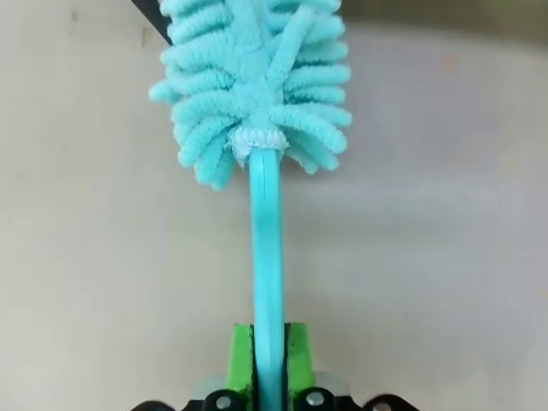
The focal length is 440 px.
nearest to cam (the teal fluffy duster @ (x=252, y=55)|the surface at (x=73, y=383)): teal fluffy duster @ (x=252, y=55)
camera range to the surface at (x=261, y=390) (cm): 12.2
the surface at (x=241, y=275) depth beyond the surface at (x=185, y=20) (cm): 10.9
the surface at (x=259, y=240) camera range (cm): 12.7
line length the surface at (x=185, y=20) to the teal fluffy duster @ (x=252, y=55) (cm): 2.4
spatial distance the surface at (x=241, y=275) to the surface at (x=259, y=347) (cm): 11.1
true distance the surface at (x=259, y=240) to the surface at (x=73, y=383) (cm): 19.8
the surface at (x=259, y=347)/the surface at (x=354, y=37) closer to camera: surface at (x=259, y=347)
